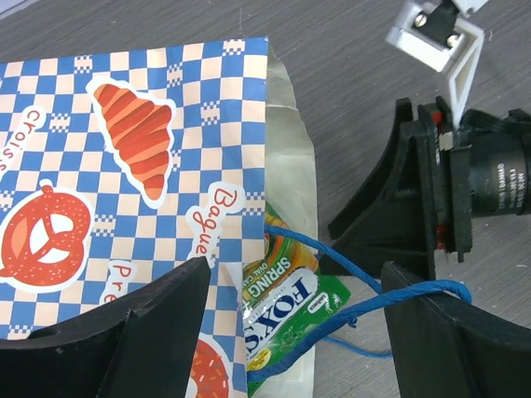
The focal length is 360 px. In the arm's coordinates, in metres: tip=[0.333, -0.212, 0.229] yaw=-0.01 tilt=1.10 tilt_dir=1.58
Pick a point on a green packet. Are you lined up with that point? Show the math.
Green packet: at (289, 298)
Where the gripper would land if lowered straight down: (300, 286)
Error right in the image ≈ -0.009 m
Error up in the image ≈ -0.010 m
Image right, in the arm's axes = (cos(yaw), sin(yaw)) = (cos(-0.01), sin(-0.01)) = (1.000, -0.010)
Image up, in the arm's axes = (-sin(yaw), cos(yaw)) = (0.010, 1.000)
Move = error right × image right + error up × image up = -0.009 × (1.000, -0.010) + (-0.010) × (0.010, 1.000) = (-0.009, -0.010) m
Target = tip + move = (0.333, -0.212) + (-0.009, -0.010) = (0.324, -0.222) m
Length of the move = √((-0.009)² + (-0.010)²) = 0.013 m
Lined up (within 0.02 m)? 0.013 < 0.02, so yes
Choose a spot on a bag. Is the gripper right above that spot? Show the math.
Bag: at (133, 151)
Where the gripper would land if lowered straight down: (300, 286)
Error right in the image ≈ -0.084 m
Error up in the image ≈ 0.060 m
Image right, in the arm's axes = (cos(yaw), sin(yaw)) = (cos(-0.01), sin(-0.01)) = (1.000, -0.010)
Image up, in the arm's axes = (-sin(yaw), cos(yaw)) = (0.010, 1.000)
Move = error right × image right + error up × image up = -0.084 × (1.000, -0.010) + 0.060 × (0.010, 1.000) = (-0.083, 0.061) m
Target = tip + move = (0.333, -0.212) + (-0.083, 0.061) = (0.250, -0.151) m
Length of the move = √((-0.083)² + 0.061²) = 0.103 m
Lined up (within 0.02 m)? 0.103 ≥ 0.02, so no
